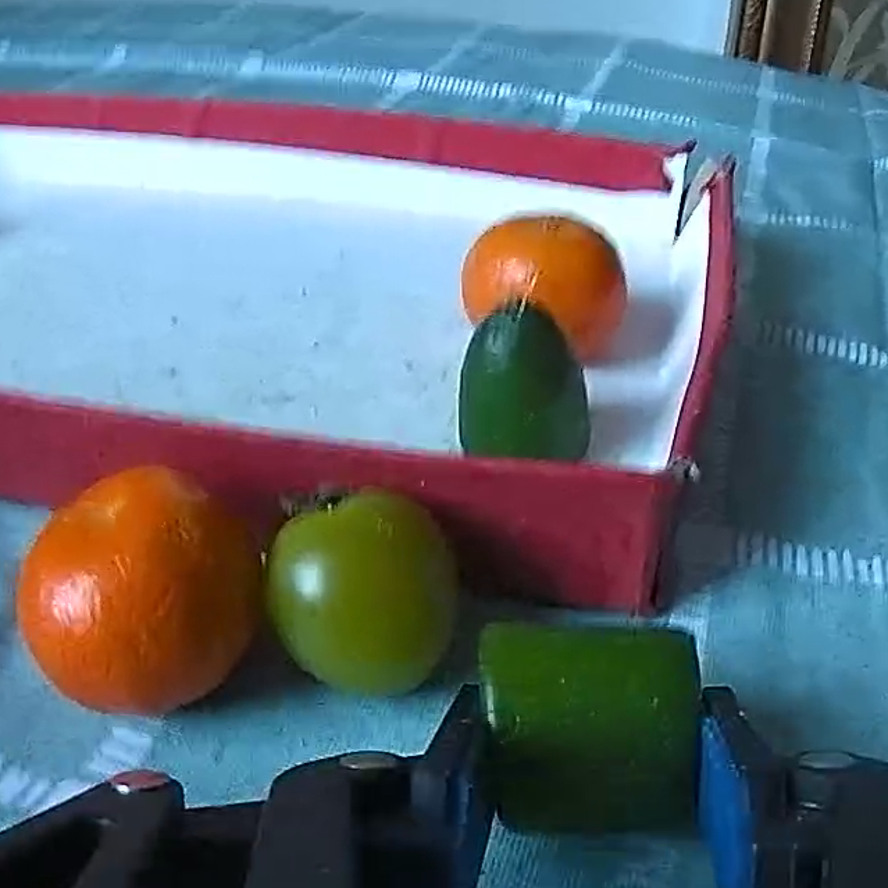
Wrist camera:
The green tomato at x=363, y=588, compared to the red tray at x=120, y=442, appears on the right side in the image.
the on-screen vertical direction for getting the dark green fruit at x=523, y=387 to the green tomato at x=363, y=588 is down
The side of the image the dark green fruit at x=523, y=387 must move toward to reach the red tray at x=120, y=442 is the left.
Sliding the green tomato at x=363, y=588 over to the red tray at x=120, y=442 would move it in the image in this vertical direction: up.
